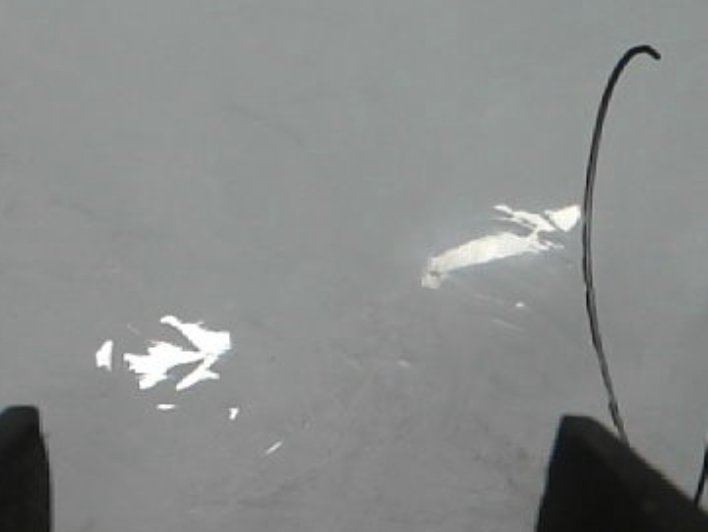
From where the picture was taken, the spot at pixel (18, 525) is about ten centimetres away.
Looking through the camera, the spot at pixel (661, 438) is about twenty-eight centimetres away.
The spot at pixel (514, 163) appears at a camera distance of twenty-six centimetres.
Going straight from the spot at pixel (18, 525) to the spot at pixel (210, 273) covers thirteen centimetres.
